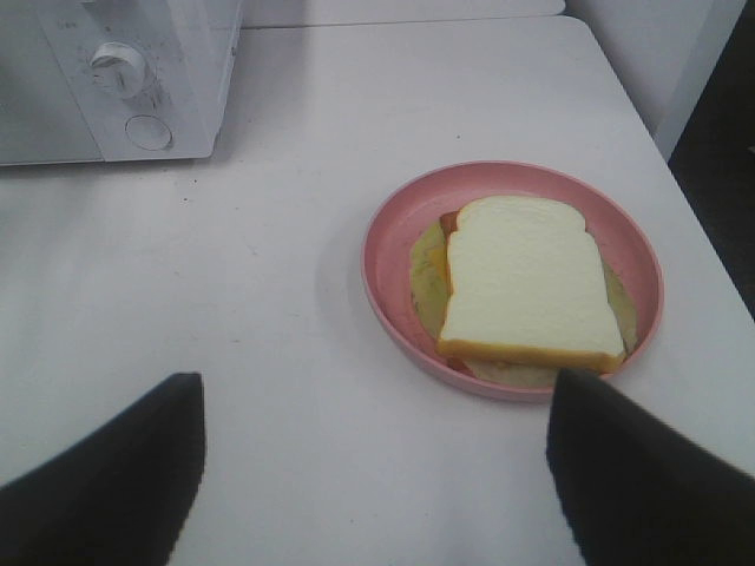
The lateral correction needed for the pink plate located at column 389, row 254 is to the right.
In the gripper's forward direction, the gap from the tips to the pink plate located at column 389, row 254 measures 323 mm.
